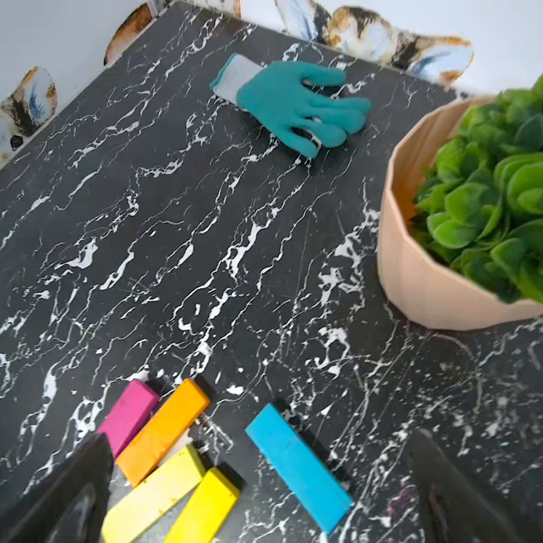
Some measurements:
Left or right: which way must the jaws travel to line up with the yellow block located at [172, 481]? left
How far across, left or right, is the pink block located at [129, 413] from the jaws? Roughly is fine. left by 0.12 m
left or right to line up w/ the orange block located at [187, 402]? left
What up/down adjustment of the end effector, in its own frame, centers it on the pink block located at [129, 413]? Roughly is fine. down by 0.14 m
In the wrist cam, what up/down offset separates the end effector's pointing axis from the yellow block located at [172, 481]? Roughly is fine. down by 0.16 m
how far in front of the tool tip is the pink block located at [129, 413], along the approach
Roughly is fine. 0.13 m
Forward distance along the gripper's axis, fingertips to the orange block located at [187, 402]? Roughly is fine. 0.13 m
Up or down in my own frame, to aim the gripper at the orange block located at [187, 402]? down
